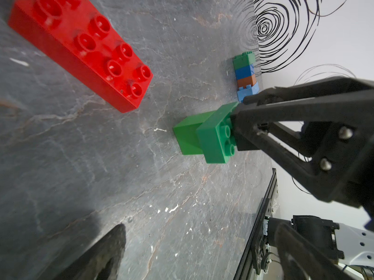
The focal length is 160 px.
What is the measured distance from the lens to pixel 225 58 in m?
0.293

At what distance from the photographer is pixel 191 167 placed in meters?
0.183

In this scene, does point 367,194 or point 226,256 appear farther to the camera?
point 226,256

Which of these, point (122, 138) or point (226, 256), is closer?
point (122, 138)

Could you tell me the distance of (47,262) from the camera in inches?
3.31

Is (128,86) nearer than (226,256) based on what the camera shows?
Yes

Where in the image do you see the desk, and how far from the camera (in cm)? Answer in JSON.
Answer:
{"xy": [73, 182], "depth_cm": 9.5}

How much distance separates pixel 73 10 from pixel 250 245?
405 millimetres

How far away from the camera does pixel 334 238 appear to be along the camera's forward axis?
0.930 ft

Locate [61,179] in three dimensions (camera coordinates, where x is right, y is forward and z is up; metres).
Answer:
(-0.068, 0.091, -0.020)

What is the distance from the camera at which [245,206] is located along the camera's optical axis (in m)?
0.317

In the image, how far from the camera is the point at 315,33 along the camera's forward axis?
0.490 metres

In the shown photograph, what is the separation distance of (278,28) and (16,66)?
710 millimetres

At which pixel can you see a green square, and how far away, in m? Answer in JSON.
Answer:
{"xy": [186, 138], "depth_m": 0.160}

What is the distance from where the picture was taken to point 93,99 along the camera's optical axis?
10.7 cm

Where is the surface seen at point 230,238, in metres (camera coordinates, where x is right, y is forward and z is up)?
(0.073, 0.253, -0.153)

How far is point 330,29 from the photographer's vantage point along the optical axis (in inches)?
18.36

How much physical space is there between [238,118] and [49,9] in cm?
11.5
